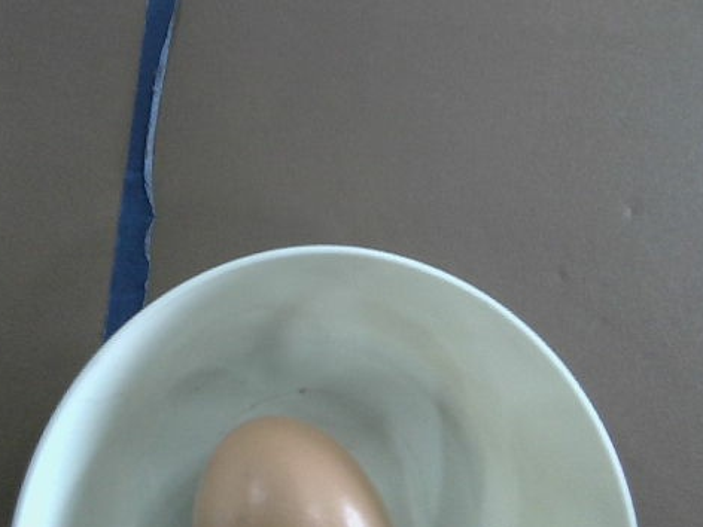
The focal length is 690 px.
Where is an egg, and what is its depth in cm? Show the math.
Location: (282, 487)
Edge pixels: (201, 482), (370, 482)
Size in pixels = 370 - 201 = 169 px
Physical size ≈ 4.2 cm
Distance from the camera = focal length * physical size / size in pixels = 690 * 4.2 / 169 = 17.1 cm
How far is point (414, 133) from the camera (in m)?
0.20
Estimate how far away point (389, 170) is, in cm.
20.2
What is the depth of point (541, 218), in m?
0.20
